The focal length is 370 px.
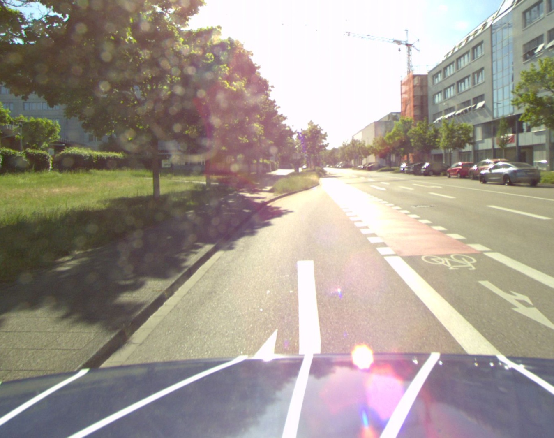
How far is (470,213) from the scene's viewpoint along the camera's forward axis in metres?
11.1

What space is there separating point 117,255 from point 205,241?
1.82 m

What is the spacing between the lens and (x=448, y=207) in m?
12.5

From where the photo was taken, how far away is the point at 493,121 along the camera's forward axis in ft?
142

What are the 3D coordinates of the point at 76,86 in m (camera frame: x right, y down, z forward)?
(-3.17, -2.11, 6.03)

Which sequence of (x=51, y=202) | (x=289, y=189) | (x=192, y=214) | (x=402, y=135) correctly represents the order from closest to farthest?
(x=192, y=214)
(x=51, y=202)
(x=289, y=189)
(x=402, y=135)

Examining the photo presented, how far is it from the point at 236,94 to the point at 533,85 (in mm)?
18951

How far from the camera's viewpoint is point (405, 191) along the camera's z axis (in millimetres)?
19451

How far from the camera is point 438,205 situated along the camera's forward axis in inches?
513

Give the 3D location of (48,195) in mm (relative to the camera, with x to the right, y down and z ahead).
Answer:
(-10253, -1158, 17969)

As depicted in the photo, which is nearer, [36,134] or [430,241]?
[430,241]

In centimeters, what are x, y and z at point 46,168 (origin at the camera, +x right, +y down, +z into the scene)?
(-1806, -414, 3112)

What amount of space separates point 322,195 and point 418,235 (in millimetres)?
11848

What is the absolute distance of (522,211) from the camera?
1100 cm

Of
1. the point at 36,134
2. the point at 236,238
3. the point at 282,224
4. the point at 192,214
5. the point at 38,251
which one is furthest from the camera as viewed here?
the point at 36,134

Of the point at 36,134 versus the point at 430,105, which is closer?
the point at 36,134

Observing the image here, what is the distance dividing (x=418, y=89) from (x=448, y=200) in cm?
6543

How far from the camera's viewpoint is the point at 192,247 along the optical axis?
25.3ft

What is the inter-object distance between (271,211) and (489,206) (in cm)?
768

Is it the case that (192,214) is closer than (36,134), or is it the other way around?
(192,214)

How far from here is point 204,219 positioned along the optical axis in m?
11.4

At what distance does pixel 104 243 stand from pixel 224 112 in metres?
7.40

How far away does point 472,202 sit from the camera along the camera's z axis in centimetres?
1358
